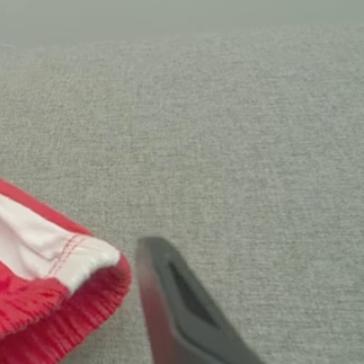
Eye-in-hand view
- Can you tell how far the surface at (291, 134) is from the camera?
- about 28.8 cm
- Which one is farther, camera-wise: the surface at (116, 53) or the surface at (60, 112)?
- the surface at (116, 53)
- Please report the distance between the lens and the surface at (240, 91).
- about 32.2 cm
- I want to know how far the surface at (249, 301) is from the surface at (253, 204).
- about 5.1 cm
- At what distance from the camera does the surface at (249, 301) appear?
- about 20.7 cm
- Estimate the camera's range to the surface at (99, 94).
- about 32.0 cm
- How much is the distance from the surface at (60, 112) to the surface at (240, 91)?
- about 9.6 cm
